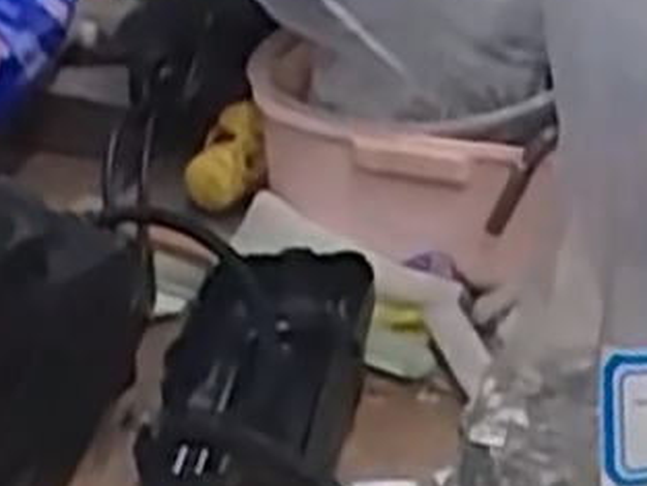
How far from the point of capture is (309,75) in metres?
0.540

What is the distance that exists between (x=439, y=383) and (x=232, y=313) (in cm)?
6.6

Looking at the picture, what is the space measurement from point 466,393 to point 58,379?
121 mm

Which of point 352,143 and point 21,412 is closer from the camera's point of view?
point 21,412

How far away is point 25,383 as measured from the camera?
39.0 centimetres

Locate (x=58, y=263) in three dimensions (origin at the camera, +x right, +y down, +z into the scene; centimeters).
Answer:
(-6.6, 0.5, 39.5)

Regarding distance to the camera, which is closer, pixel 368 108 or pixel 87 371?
pixel 87 371

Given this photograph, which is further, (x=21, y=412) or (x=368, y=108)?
(x=368, y=108)

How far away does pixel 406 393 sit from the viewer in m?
0.460

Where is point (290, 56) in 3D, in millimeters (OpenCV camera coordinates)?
(-12, -65, 545)

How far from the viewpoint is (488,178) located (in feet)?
1.585

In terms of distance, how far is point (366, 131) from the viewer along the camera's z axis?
0.529m

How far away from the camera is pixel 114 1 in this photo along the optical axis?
74.3 cm

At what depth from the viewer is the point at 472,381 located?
0.453 metres

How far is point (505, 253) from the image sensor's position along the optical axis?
51.5 centimetres

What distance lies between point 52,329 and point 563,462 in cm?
13.0

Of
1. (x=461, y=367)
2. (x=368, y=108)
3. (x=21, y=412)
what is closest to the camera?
(x=21, y=412)

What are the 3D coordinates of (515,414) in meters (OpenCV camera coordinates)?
(0.048, 0.043, 0.398)

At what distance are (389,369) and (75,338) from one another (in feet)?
0.354

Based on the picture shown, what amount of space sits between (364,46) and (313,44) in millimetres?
29

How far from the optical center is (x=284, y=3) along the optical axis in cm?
53.6

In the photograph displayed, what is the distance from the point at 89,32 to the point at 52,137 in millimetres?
73

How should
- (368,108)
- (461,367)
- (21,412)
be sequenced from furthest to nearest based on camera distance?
(368,108) → (461,367) → (21,412)
